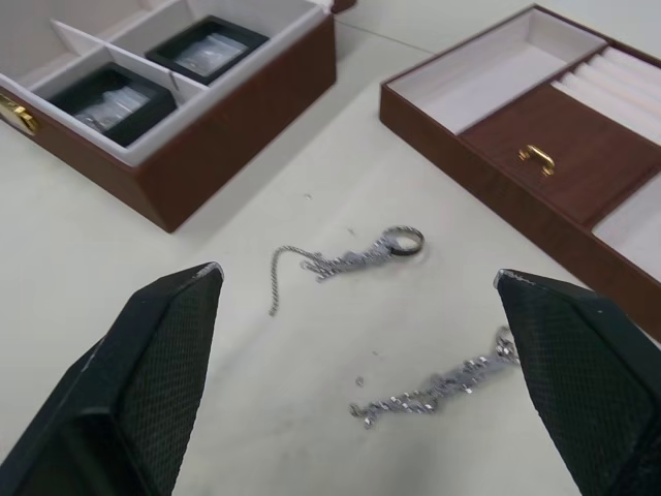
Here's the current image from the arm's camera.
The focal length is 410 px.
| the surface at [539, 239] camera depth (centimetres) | 21.0 |
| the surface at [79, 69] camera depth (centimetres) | 28.2 |
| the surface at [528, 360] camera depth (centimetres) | 8.8 |
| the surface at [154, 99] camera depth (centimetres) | 26.6 |
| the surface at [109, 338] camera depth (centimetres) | 6.4 |
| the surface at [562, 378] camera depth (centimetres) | 7.6 |
